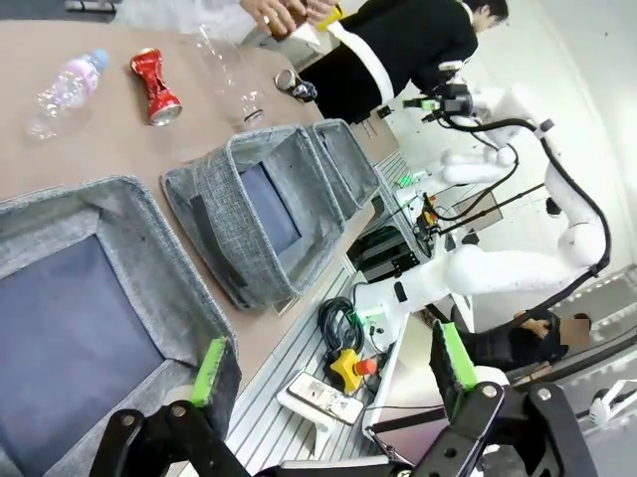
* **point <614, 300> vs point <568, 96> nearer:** point <568, 96>
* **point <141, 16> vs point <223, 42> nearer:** point <141, 16>
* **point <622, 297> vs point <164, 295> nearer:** point <164, 295>
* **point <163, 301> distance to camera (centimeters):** 36.5
